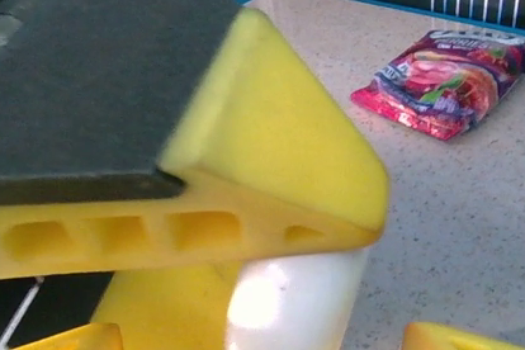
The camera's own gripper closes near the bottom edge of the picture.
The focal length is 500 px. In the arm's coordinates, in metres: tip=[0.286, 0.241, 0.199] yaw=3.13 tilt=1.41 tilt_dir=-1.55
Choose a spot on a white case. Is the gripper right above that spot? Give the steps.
White case: pixel (291, 325)
Going straight down, the gripper lands at: (261, 349)
Error right in the picture ≈ 0.008 m
Error up in the picture ≈ -0.006 m (as if seen from straight overhead; perspective puts the point's pixel above the landing spot)
Picture right, in the arm's axes = (cos(yaw), sin(yaw)) = (cos(3.13), sin(3.13)) = (-1.000, 0.012)
Picture up, in the arm's axes = (-sin(yaw), cos(yaw)) = (-0.012, -1.000)
Move = error right · picture right + error up · picture up = 0.008 · (-1.000, 0.012) + (-0.006) · (-0.012, -1.000) = (-0.008, 0.006) m
Goal = tip + move = (0.286, 0.241) + (-0.008, 0.006) = (0.278, 0.247) m
Distance to move = √((-0.008)² + 0.006²) = 0.010 m
Lined up (within 0.02 m)? 0.010 < 0.02, so yes
